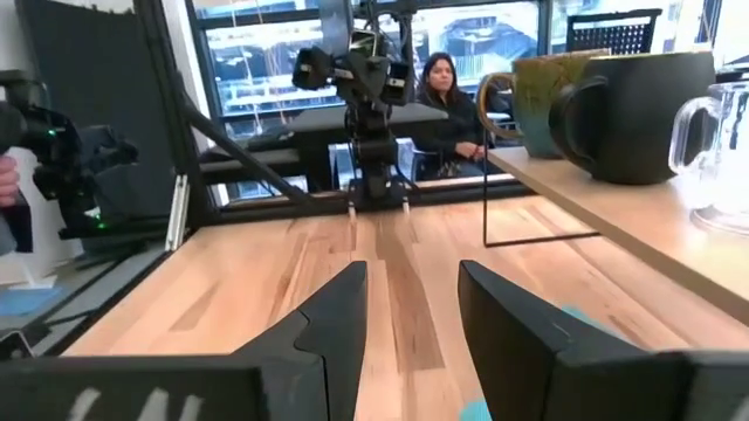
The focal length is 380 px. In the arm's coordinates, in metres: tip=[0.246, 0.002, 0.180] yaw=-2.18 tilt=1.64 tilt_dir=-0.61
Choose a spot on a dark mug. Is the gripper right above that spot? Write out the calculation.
Dark mug: at (612, 112)
Spot straight below the gripper: below the image
Offset right in the image ≈ 0.180 m
Offset up in the image ≈ 0.219 m
Image right, in the arm's axes = (cos(yaw), sin(yaw)) = (cos(-2.18), sin(-2.18)) = (-0.572, -0.820)
Image up, in the arm's axes = (-sin(yaw), cos(yaw)) = (0.820, -0.572)
Move = offset right × image right + offset up × image up = 0.180 × (-0.572, -0.820) + 0.219 × (0.820, -0.572) = (0.077, -0.273) m
Goal = tip + move = (0.246, 0.002) + (0.077, -0.273) = (0.323, -0.271) m
Distance to move = √(0.077² + (-0.273)²) = 0.284 m
Lined up (within 0.02 m)? 0.284 ≥ 0.02, so no
